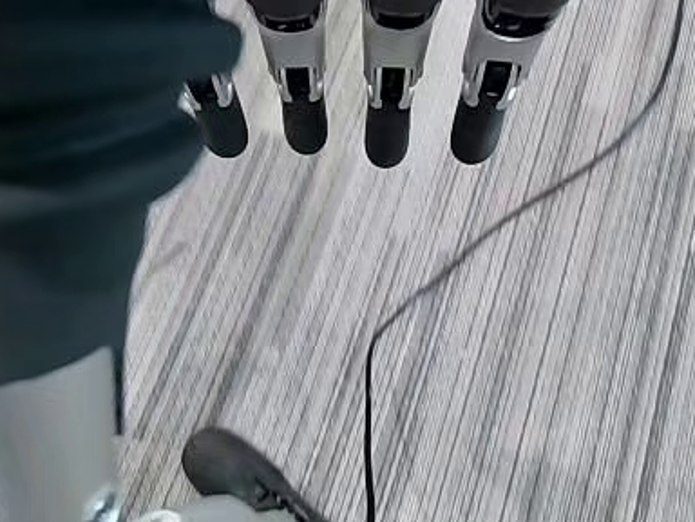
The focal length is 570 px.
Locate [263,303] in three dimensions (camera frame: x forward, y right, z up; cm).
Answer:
(61.5, -9.1, -4.6)

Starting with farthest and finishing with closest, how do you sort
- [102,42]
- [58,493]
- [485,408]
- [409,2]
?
1. [485,408]
2. [409,2]
3. [58,493]
4. [102,42]

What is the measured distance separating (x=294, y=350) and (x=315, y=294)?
65 mm

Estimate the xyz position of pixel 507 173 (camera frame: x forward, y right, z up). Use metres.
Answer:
(0.647, 0.178, 0.097)

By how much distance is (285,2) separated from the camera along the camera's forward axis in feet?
0.405

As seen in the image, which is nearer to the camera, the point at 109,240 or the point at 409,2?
the point at 109,240

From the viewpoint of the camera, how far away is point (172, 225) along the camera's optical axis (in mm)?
649

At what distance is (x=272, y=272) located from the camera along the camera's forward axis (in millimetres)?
625

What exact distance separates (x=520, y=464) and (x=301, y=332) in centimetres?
25.4

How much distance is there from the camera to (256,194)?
0.657 metres

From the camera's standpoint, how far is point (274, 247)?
24.97 inches

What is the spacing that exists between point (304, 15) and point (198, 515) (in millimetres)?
259

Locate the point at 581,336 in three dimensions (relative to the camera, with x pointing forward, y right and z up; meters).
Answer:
(0.584, 0.238, -0.077)

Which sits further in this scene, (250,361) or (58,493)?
(250,361)

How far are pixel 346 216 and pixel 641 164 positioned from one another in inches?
12.88

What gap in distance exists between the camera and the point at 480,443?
1.831 feet

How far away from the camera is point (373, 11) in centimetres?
13.5

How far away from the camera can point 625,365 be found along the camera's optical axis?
57.3 cm

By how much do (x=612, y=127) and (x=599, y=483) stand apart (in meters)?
0.381

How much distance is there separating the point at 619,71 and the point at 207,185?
1.615 ft

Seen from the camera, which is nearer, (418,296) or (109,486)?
(109,486)

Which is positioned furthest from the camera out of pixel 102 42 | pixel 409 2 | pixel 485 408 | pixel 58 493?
pixel 485 408

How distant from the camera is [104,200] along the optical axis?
2.50 inches
